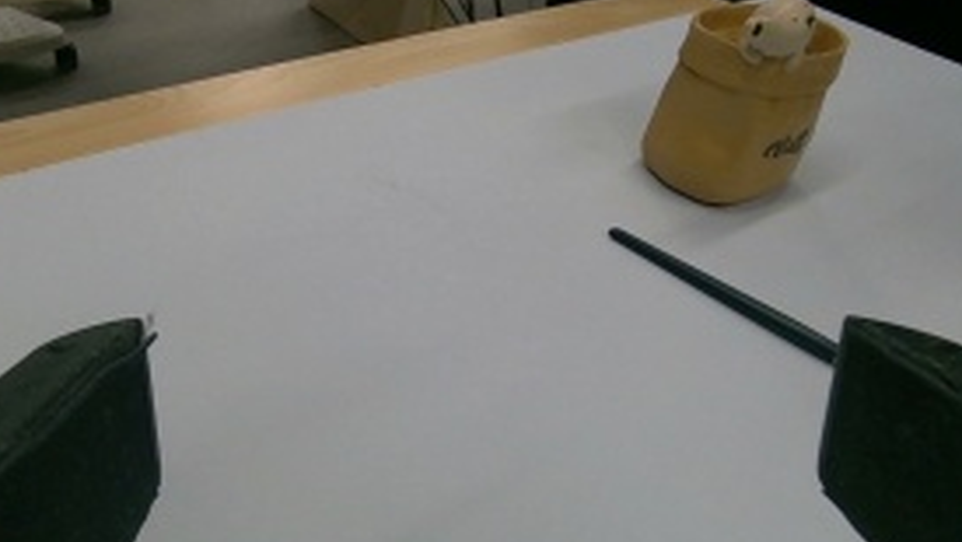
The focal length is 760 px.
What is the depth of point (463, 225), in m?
0.354
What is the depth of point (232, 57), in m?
1.863
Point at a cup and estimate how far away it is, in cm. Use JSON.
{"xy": [739, 103], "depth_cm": 34.6}
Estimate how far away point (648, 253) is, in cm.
34.2
